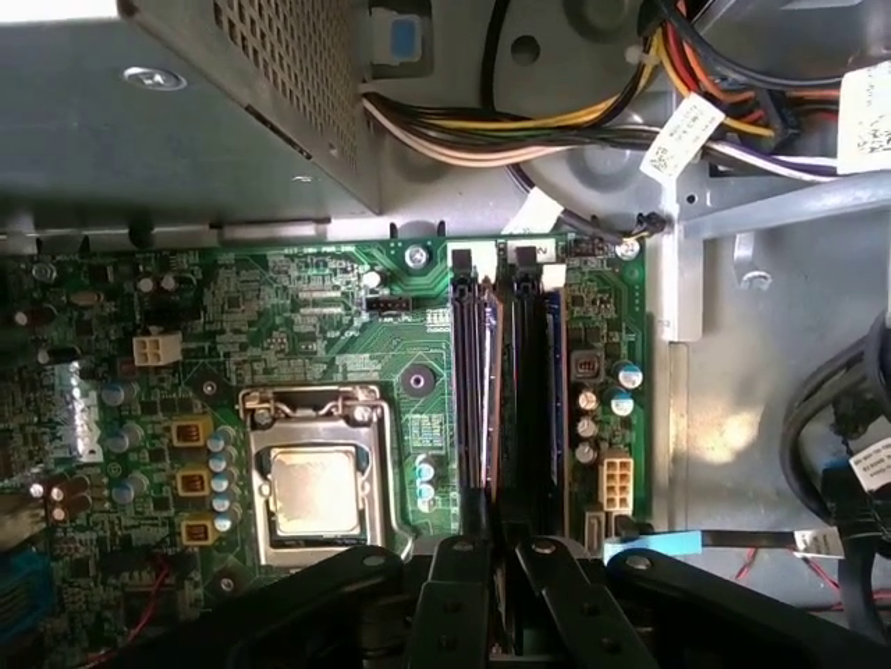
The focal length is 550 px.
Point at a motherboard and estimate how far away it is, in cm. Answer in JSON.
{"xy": [227, 417], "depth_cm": 19.8}
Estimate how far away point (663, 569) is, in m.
0.101
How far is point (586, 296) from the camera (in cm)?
19.0
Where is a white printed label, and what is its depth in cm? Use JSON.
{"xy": [698, 117], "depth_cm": 15.6}
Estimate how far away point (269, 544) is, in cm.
19.8
